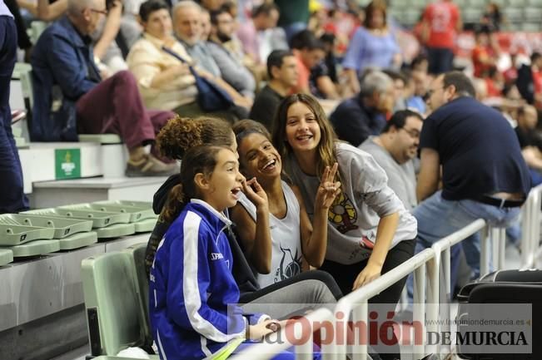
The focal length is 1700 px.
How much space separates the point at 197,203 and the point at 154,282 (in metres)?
0.28

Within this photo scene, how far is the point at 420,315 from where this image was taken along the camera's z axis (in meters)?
6.30

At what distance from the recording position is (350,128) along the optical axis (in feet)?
37.6

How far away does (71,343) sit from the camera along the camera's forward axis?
21.7ft

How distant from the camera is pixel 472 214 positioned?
8.79 m

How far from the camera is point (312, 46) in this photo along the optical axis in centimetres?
1407

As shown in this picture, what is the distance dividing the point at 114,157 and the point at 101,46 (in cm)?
169

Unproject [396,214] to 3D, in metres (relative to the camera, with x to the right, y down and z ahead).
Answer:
(0.48, 0.13, 6.44)

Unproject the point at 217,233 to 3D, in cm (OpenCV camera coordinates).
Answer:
(-16, 16, 505)

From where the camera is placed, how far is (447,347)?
6.99 meters

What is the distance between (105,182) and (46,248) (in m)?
2.97

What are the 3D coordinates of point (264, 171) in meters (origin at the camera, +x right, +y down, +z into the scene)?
(-0.02, -0.03, 6.02)

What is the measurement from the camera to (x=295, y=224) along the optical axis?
6.25 meters

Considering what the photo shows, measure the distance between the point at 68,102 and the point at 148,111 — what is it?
55cm

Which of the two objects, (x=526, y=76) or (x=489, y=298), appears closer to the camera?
(x=489, y=298)

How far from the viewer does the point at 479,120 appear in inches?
344

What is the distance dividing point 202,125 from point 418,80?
1235 centimetres

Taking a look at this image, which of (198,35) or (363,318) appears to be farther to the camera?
(198,35)

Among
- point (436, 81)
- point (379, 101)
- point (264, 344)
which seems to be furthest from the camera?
point (379, 101)

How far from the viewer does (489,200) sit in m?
8.69

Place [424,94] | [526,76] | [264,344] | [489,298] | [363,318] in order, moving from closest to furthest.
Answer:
[264,344] → [363,318] → [489,298] → [424,94] → [526,76]

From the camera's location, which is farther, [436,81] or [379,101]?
[379,101]

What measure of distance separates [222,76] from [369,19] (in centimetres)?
472
